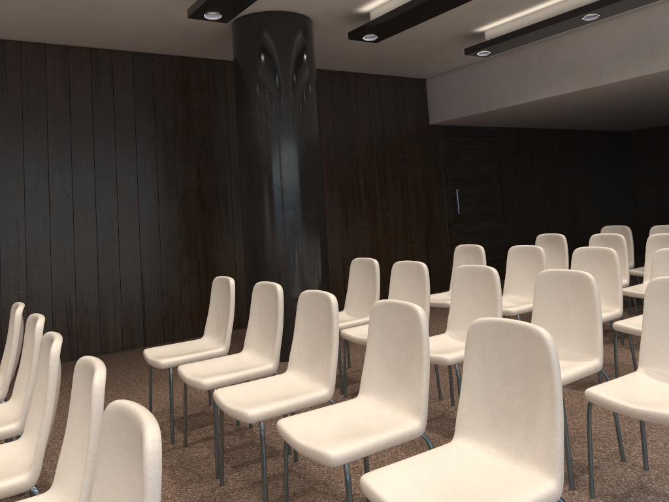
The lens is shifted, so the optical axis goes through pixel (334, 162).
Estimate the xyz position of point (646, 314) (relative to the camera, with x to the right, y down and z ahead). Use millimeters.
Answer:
(1457, 710, 2674)

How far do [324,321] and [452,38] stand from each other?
4548 millimetres

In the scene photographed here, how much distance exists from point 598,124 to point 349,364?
7.40 m

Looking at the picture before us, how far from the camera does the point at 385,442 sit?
2.08m

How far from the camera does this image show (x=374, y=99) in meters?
8.03

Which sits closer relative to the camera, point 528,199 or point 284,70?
point 284,70

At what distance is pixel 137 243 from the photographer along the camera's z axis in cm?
605

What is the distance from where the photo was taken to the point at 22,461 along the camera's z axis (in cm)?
211

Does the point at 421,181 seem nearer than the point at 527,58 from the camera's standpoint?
No

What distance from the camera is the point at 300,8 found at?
5245 mm

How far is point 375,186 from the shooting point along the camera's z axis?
790 cm

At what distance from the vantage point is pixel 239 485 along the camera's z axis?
2.79 m

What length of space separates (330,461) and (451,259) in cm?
680

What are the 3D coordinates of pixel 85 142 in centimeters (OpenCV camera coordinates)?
(-255, -21, 587)

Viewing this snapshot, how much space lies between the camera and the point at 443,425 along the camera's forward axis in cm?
335

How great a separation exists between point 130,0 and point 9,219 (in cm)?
243

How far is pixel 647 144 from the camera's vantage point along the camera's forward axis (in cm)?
1129

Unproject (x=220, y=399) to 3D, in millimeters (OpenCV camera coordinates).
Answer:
(-530, 1100, 2664)

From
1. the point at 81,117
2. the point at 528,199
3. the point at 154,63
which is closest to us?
the point at 81,117

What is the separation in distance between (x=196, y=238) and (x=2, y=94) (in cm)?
240

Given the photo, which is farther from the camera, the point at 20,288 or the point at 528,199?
the point at 528,199

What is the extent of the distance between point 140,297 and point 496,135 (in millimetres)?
6053

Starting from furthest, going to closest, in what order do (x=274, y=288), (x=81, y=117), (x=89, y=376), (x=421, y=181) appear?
(x=421, y=181) > (x=81, y=117) > (x=274, y=288) > (x=89, y=376)
